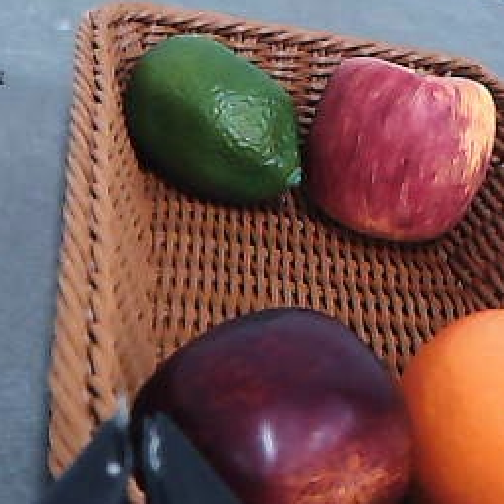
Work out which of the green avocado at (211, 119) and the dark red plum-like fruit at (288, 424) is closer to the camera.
The dark red plum-like fruit.
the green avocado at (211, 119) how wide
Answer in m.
About 0.058 m, judging by the image.
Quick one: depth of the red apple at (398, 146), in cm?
It's roughly 33.4 cm from the lens.
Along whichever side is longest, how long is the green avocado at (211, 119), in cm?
I'd say 8.1 cm.
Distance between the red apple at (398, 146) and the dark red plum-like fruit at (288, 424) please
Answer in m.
0.165 m or so.
